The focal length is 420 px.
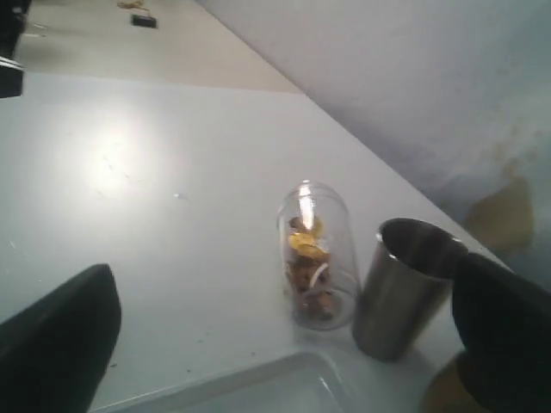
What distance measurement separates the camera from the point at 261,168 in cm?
78.9

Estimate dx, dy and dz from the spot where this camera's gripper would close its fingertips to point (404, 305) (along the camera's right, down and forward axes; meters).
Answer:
(0.119, 0.075, 0.276)

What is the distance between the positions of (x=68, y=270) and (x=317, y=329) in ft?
0.92

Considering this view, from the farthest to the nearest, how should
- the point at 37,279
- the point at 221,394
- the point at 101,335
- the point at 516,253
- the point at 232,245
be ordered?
the point at 516,253
the point at 232,245
the point at 37,279
the point at 221,394
the point at 101,335

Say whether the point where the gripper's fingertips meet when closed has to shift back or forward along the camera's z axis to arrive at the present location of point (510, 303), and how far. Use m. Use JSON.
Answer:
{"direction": "back", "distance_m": 0.029}

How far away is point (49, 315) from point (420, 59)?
817 millimetres

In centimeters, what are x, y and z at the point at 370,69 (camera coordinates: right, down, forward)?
(20.5, -25.4, 90.9)

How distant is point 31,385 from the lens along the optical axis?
76 millimetres

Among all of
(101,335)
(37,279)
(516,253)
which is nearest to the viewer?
(101,335)

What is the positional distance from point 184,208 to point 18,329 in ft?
1.79

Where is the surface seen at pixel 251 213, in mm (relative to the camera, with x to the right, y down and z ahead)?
(-35, 39, 646)

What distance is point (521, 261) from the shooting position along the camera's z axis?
65.7cm

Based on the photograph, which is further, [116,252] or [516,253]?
[516,253]

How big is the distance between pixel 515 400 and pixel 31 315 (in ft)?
0.33

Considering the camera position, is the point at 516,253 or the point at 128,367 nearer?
the point at 128,367

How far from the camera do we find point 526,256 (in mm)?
650

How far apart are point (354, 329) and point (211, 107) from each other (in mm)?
694

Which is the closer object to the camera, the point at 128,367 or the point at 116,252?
the point at 128,367

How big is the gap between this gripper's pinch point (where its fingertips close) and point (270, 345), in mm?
340

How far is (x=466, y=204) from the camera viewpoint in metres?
0.74

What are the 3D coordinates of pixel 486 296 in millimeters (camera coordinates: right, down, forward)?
(49, 25, 99)

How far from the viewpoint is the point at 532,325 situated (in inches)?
3.28

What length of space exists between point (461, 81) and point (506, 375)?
0.72 metres

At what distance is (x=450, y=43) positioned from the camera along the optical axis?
736mm

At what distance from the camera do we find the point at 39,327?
82mm

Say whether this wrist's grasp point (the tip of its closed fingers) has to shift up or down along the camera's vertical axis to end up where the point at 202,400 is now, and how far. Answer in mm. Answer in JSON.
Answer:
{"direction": "down", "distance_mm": 149}

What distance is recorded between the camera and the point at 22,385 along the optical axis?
0.241 ft
